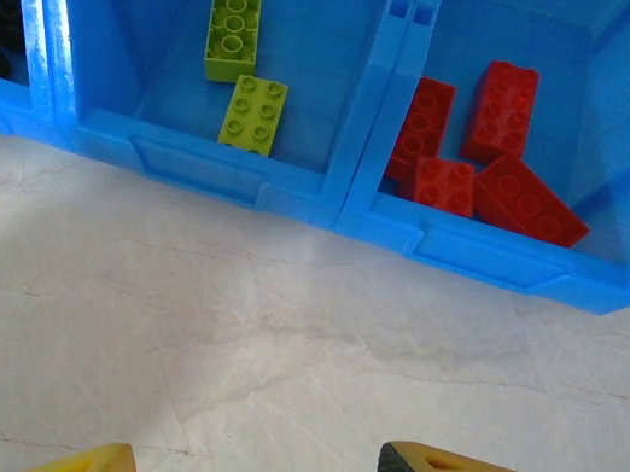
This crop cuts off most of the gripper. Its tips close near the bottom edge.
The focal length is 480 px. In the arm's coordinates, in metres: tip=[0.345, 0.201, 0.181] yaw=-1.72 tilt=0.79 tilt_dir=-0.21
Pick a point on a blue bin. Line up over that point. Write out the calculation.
Blue bin: pixel (583, 44)
Where the gripper would land: (240, 458)
Error right in the image ≈ 0.241 m
Error up in the image ≈ 0.271 m
Image right, in the arm's axes = (cos(yaw), sin(yaw)) = (cos(-1.72), sin(-1.72)) = (-0.149, -0.989)
Image up, in the arm's axes = (-sin(yaw), cos(yaw)) = (0.989, -0.149)
Move = error right × image right + error up × image up = 0.241 × (-0.149, -0.989) + 0.271 × (0.989, -0.149) = (0.232, -0.279) m
Goal = tip + move = (0.345, 0.201) + (0.232, -0.279) = (0.577, -0.078) m
Distance to move = √(0.232² + (-0.279)²) = 0.363 m
Already lined up (within 0.02 m)? 0.363 ≥ 0.02, so no
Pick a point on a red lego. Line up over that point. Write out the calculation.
Red lego: pixel (500, 120)
Where the gripper would land: (240, 458)
Error right in the image ≈ 0.159 m
Error up in the image ≈ 0.193 m
Image right, in the arm's axes = (cos(yaw), sin(yaw)) = (cos(-1.72), sin(-1.72)) = (-0.149, -0.989)
Image up, in the arm's axes = (-sin(yaw), cos(yaw)) = (0.989, -0.149)
Move = error right × image right + error up × image up = 0.159 × (-0.149, -0.989) + 0.193 × (0.989, -0.149) = (0.167, -0.186) m
Goal = tip + move = (0.345, 0.201) + (0.167, -0.186) = (0.512, 0.015) m
Distance to move = √(0.167² + (-0.186)²) = 0.250 m
Already lined up (within 0.02 m)? 0.250 ≥ 0.02, so no
